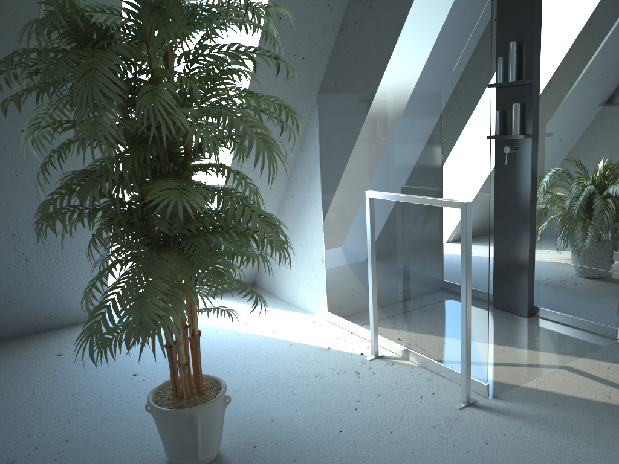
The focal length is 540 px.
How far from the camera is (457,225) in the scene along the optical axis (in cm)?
230

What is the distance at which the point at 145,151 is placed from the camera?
1743 millimetres

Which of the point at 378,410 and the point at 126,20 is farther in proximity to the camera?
the point at 378,410

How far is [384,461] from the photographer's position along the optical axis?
1901mm

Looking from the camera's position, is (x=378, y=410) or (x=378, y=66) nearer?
(x=378, y=410)

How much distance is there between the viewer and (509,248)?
323 centimetres

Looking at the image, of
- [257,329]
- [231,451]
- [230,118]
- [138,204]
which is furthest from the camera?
[257,329]

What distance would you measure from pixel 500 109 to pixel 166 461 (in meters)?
2.55

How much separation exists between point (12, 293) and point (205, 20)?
222 cm

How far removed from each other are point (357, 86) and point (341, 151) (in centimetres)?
37

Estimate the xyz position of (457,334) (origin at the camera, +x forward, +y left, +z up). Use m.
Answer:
(2.40, -0.66, -0.46)

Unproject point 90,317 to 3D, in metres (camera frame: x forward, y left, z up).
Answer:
(1.66, 0.68, -0.26)

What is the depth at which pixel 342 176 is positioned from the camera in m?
2.96

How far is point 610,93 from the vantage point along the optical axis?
8.72 feet

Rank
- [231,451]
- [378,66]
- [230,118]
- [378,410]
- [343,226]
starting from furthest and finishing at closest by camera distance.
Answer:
[343,226], [378,66], [378,410], [231,451], [230,118]

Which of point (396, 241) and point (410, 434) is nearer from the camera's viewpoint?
point (410, 434)

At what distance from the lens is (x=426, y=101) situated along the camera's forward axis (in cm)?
235

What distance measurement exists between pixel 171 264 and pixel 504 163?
2.24 meters

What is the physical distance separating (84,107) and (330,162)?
1.78m

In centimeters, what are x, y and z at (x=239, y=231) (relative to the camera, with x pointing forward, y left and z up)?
(164, 21, 0)

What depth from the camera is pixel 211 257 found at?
5.48ft

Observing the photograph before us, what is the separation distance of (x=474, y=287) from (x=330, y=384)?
2.61 feet

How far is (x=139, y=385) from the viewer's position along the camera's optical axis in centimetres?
259
